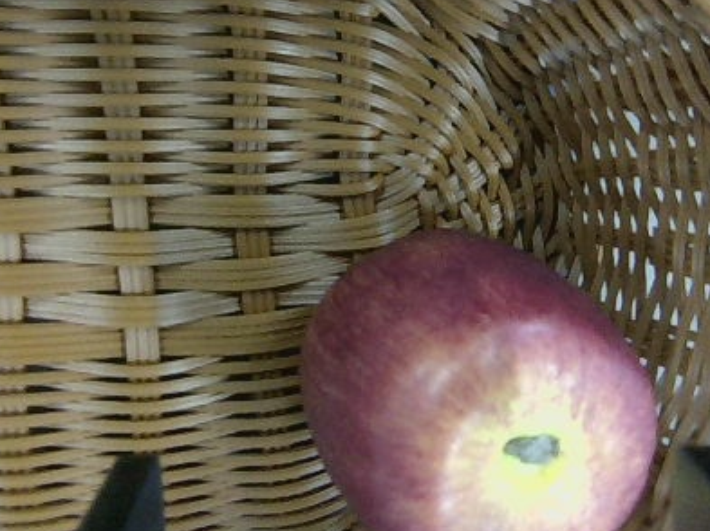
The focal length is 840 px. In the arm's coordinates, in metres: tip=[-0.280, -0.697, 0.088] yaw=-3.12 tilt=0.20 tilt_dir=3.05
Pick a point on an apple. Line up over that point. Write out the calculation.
Apple: pixel (481, 405)
Spot straight below the gripper: (401, 448)
Offset right in the image ≈ 0.015 m
Offset up in the image ≈ 0.010 m
Image right, in the arm's axes = (cos(yaw), sin(yaw)) = (cos(-3.12), sin(-3.12)) = (-1.000, -0.022)
Image up, in the arm's axes = (-sin(yaw), cos(yaw)) = (0.022, -1.000)
Move = offset right * image right + offset up * image up = 0.015 * (-1.000, -0.022) + 0.010 * (0.022, -1.000) = (-0.015, -0.010) m
New position = tip + move = (-0.280, -0.697) + (-0.015, -0.010) = (-0.295, -0.707) m
Length of the move = sqrt((-0.015)^2 + (-0.010)^2) = 0.018 m
Lined up before the move (within 0.02 m)? 0.018 < 0.02, so yes
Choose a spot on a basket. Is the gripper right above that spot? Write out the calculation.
Basket: pixel (156, 22)
Spot straight below the gripper: (401, 448)
Offset right in the image ≈ -0.045 m
Offset up in the image ≈ 0.087 m
Image right, in the arm's axes = (cos(yaw), sin(yaw)) = (cos(-3.12), sin(-3.12)) = (-1.000, -0.022)
Image up, in the arm's axes = (-sin(yaw), cos(yaw)) = (0.022, -1.000)
Move = offset right * image right + offset up * image up = -0.045 * (-1.000, -0.022) + 0.087 * (0.022, -1.000) = (0.047, -0.086) m
New position = tip + move = (-0.280, -0.697) + (0.047, -0.086) = (-0.233, -0.783) m
Length of the move = sqrt(0.047^2 + (-0.086)^2) = 0.098 m
Lined up (within 0.02 m)? 0.098 >= 0.02, so no
